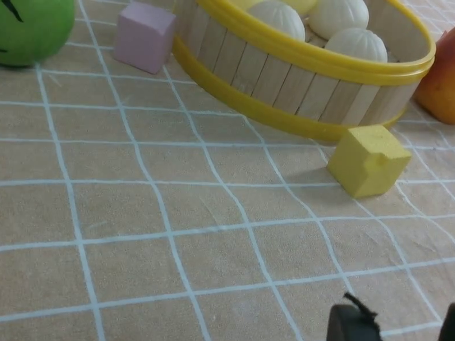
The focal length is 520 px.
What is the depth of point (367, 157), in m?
0.335
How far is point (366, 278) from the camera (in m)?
0.301
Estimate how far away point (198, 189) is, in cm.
31.3
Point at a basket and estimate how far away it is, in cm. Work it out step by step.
Pixel: (315, 92)
Edge pixels: (184, 70), (428, 70)
Size in the image = 428 - 184 = 244 px
Physical size ~ 18.3 cm
Depth = focal length * physical size / size in the image = 520 * 18.3 / 244 = 39.0 cm
